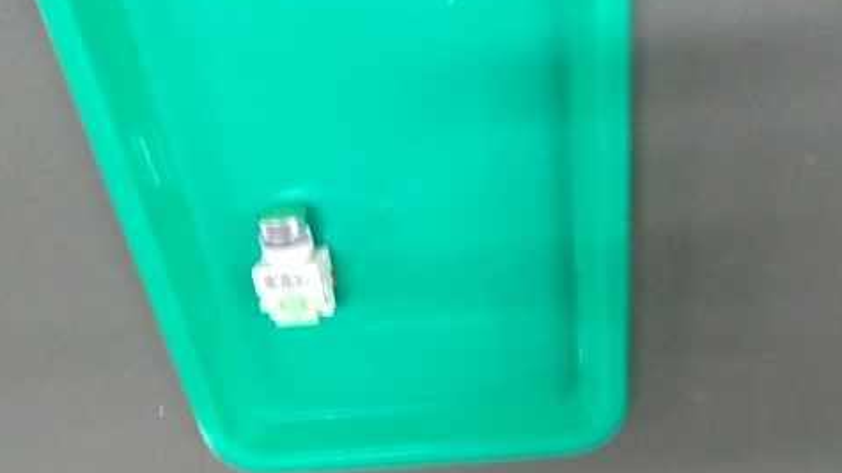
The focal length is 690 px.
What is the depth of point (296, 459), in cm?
44.2
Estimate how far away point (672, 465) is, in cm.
47.6
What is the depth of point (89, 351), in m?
0.431
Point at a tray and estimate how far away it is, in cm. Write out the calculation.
Location: (444, 107)
Endpoints: (107, 185), (630, 185)
Size in the image = 630 - 107 = 523 px
Actual size: about 26.4 cm
Distance from the camera = focal length * actual size / size in the image = 690 * 26.4 / 523 = 34.8 cm
